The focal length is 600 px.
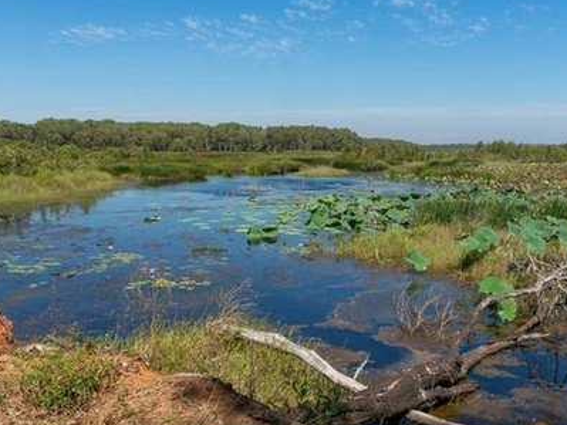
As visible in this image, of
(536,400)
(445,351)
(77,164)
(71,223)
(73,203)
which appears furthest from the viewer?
(77,164)

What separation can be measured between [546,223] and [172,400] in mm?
9386

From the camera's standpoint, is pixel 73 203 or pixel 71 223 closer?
pixel 71 223

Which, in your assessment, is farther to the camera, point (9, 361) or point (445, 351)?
point (445, 351)

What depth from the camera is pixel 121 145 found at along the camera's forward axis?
77886mm

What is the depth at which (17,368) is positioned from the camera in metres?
5.06

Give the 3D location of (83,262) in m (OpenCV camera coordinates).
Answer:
(-4.32, 1.07, 12.84)

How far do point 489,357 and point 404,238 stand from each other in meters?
6.82

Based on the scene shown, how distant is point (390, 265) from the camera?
13.3m

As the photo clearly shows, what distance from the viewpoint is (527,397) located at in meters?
6.59

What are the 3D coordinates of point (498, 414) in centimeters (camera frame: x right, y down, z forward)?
(216, 204, 612)

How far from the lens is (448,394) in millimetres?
5999

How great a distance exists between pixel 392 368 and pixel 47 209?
1781cm

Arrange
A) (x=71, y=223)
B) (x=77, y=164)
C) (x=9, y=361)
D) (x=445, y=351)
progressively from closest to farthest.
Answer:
(x=9, y=361) < (x=445, y=351) < (x=71, y=223) < (x=77, y=164)

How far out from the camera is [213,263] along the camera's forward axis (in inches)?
518

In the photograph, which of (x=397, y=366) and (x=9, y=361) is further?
(x=397, y=366)

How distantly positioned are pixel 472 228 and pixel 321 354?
873 centimetres

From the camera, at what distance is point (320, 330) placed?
8807 mm

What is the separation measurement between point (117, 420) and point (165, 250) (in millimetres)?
10270

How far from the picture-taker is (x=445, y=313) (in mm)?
8608

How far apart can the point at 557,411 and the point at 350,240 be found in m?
9.09

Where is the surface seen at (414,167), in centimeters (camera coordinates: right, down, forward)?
(1049, -364, 4924)

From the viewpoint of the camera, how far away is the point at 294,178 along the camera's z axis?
142 ft
